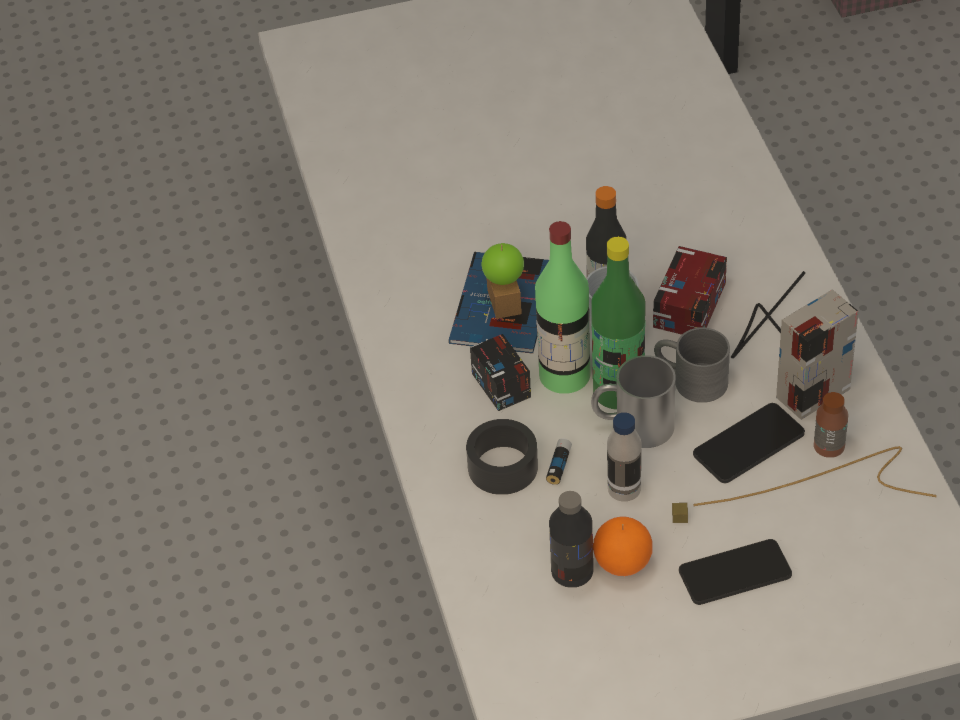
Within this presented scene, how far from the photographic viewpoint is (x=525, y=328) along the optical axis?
3.382 meters

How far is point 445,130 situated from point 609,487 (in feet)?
2.670

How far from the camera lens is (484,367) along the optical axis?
3.266m

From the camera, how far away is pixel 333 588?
383.4 cm

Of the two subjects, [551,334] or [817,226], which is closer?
[551,334]

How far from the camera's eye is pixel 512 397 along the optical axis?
3.280 metres

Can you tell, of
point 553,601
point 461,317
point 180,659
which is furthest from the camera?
point 180,659

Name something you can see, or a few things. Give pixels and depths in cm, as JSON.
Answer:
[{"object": "bottle", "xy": [831, 426], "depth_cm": 314.7}, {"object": "block", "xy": [680, 512], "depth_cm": 311.7}]

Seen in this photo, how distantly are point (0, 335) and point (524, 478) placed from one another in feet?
4.874

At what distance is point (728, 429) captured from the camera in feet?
10.600

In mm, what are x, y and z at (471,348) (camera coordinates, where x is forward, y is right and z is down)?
(3292, -12, -17)

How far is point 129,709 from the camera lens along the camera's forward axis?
368.9 cm

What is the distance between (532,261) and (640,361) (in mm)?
343

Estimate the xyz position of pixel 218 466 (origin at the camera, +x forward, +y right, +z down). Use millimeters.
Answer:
(4029, -468, 191)

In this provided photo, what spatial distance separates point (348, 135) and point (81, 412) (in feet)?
2.670

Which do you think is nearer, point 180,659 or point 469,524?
point 469,524

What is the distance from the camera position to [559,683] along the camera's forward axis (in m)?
2.963

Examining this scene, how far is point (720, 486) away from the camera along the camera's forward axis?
3172 mm
